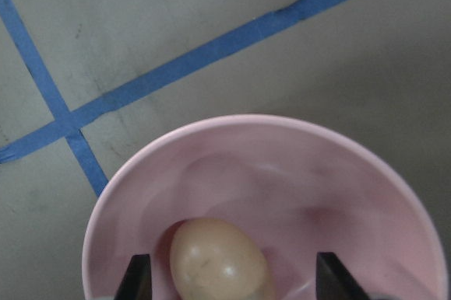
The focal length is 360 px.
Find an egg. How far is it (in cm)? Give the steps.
Pixel: (220, 269)
Edge pixels: (170, 271), (269, 271)
Apparent size = 269 - 170 = 99 px
Physical size: about 4.5 cm
Depth = focal length * physical size / apparent size = 360 * 4.5 / 99 = 16.4 cm
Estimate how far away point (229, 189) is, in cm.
17.5
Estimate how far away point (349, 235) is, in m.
0.16
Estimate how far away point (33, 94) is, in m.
0.19
